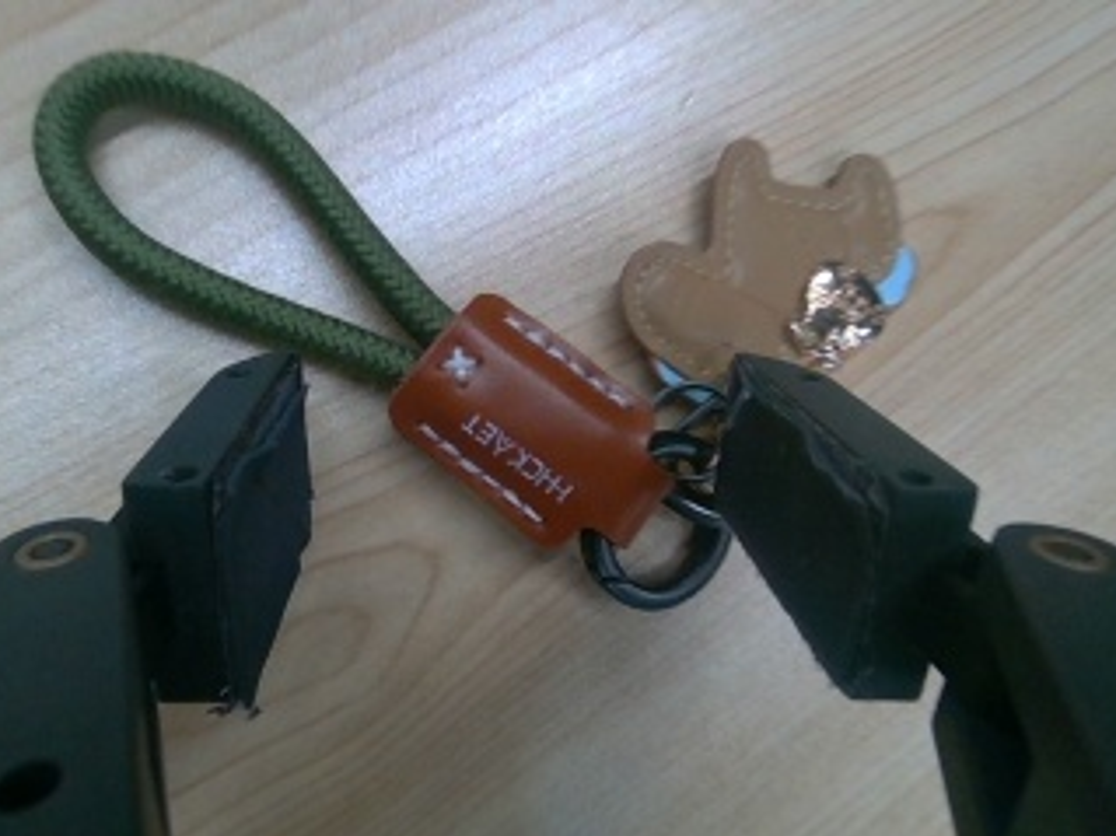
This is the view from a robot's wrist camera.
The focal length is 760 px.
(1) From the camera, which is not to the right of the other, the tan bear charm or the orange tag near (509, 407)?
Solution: the orange tag
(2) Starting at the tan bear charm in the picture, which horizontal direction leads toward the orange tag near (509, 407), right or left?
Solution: left
